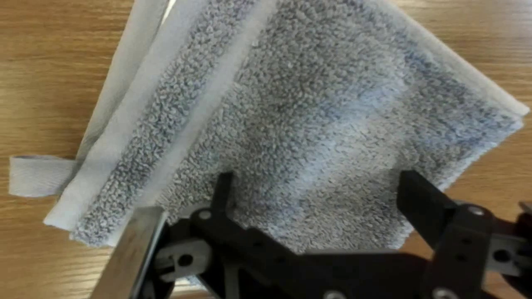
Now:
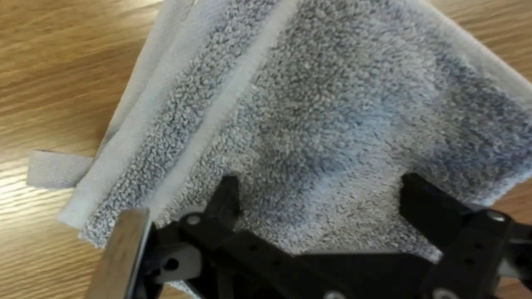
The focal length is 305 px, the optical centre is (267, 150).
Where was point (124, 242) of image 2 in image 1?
on the gripper
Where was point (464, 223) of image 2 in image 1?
on the gripper
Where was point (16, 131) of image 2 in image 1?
out of view
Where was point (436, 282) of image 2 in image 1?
on the gripper
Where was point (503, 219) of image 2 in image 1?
on the gripper
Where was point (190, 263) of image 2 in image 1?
on the gripper
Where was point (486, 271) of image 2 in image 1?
on the gripper
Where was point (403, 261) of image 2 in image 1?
on the gripper
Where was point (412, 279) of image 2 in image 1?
on the gripper
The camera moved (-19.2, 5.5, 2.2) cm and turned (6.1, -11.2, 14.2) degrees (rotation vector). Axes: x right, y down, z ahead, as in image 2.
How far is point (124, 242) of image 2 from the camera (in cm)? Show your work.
In image 1: it moves with the camera, so can't triangulate
Estimated depth ≈ 9.7 cm
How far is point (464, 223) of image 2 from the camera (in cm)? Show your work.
In image 1: it moves with the camera, so can't triangulate
Estimated depth ≈ 11.1 cm
